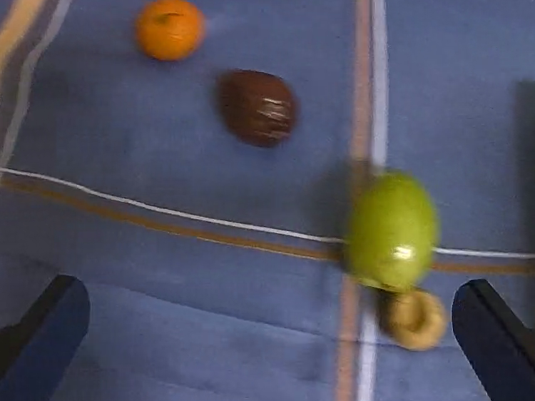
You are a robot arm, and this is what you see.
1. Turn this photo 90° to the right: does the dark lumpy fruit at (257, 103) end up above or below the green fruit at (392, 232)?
above
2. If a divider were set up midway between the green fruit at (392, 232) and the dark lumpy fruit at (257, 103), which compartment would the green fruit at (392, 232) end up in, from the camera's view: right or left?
right
